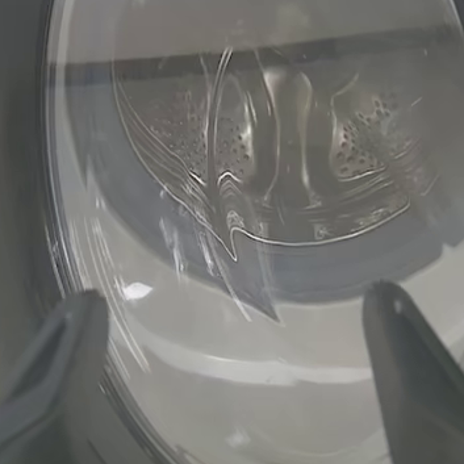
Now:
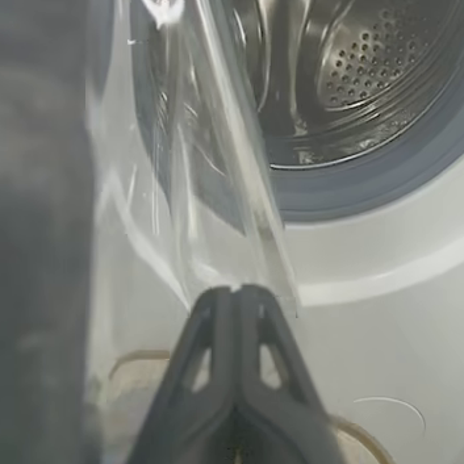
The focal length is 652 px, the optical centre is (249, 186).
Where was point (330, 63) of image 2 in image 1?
[338, 136]
